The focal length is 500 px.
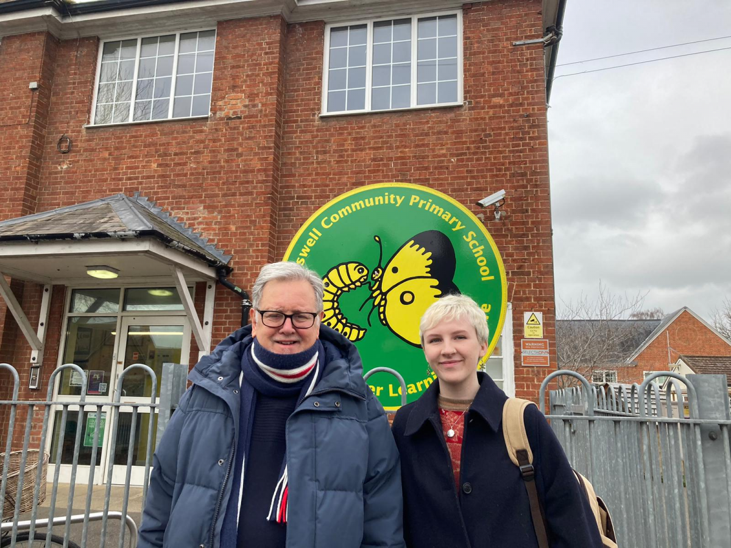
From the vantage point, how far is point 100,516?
3.09 metres

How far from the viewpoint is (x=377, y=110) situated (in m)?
7.27

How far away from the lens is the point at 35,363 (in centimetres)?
716

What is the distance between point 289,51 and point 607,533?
7.63 metres

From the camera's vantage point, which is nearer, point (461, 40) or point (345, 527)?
point (345, 527)

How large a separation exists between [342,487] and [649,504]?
2256mm

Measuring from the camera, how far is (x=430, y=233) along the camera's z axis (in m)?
6.78

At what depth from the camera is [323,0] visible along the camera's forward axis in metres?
7.42

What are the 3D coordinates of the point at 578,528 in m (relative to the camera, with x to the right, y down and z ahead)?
(0.69, 0.83, 1.63)

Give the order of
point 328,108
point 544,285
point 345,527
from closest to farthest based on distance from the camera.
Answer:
point 345,527 → point 544,285 → point 328,108

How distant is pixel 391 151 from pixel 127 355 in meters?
4.85

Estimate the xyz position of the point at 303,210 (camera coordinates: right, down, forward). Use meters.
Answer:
(-0.90, -0.91, 7.21)

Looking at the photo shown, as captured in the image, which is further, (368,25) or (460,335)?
(368,25)

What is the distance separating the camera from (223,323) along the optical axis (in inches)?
271

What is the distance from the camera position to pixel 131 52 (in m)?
8.12

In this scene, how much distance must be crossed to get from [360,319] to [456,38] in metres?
4.34

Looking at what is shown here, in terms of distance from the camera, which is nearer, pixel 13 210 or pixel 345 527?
pixel 345 527

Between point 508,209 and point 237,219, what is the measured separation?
3764mm

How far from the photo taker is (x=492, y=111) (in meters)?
6.96

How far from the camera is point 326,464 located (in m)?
1.70

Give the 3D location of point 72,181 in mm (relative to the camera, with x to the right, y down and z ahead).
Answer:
(-4516, -1421, 7723)

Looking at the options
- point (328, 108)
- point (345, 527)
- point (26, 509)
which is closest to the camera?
point (345, 527)

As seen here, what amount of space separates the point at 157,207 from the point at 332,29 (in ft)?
12.5
